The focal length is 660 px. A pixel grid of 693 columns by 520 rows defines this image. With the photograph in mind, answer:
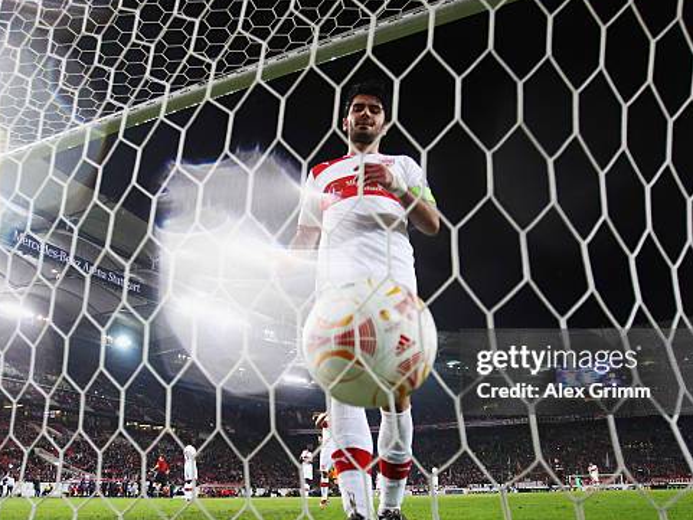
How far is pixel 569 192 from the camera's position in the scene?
12735 millimetres

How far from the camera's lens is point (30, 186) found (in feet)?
26.1

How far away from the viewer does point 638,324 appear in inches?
767

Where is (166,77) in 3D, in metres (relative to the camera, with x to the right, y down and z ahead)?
(-0.77, -0.79, 2.90)

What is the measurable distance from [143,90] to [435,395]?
1643 cm

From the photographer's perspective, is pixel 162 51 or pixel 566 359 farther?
pixel 566 359

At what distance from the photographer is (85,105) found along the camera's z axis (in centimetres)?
315

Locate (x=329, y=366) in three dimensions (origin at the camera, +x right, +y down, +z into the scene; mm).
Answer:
(-37, 231, 1421)

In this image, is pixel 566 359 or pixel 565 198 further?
pixel 566 359

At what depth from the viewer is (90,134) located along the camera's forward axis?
9.44ft

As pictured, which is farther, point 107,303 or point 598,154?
point 107,303

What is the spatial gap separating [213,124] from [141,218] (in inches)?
408

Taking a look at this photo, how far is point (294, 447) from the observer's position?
16.9m

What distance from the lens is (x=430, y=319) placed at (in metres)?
1.49

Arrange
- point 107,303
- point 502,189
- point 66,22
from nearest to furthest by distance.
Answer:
1. point 66,22
2. point 502,189
3. point 107,303

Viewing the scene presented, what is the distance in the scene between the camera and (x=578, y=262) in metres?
15.8

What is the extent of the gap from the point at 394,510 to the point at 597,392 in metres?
16.3

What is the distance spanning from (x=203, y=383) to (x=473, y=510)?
1138 centimetres

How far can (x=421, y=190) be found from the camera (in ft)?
5.82

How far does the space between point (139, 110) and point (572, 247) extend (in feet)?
45.5

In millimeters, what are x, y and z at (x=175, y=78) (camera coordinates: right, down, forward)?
(-722, -766, 2841)

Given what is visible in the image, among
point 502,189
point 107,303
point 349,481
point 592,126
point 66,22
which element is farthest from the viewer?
point 107,303

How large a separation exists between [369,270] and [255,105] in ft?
12.9
